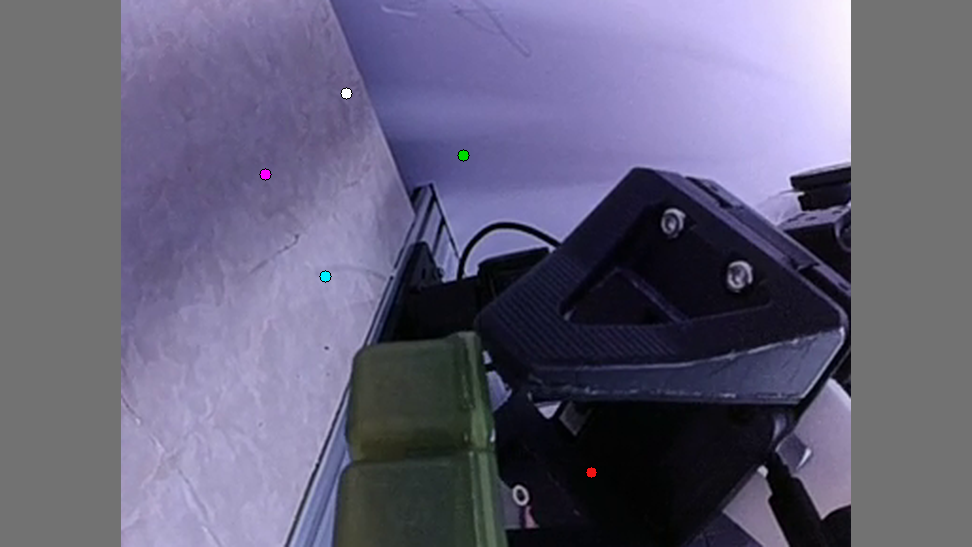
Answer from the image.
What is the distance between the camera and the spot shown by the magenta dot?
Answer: 374 mm.
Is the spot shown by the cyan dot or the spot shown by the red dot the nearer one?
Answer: The spot shown by the red dot.
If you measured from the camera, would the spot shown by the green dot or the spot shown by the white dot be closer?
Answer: The spot shown by the white dot.
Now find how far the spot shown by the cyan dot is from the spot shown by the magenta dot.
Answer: 82 mm.
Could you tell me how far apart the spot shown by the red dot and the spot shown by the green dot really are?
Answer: 557 mm.
